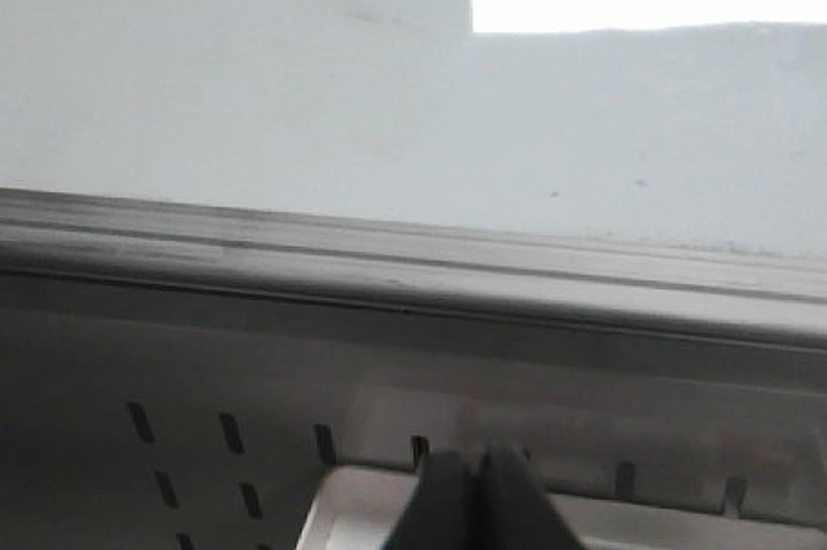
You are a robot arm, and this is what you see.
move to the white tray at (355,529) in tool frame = 4.9 cm to the left, 14.5 cm down, 19.2 cm forward
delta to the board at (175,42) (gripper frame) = 8.8 cm to the left, 4.4 cm up, 16.6 cm forward
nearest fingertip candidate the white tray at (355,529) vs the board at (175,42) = The board
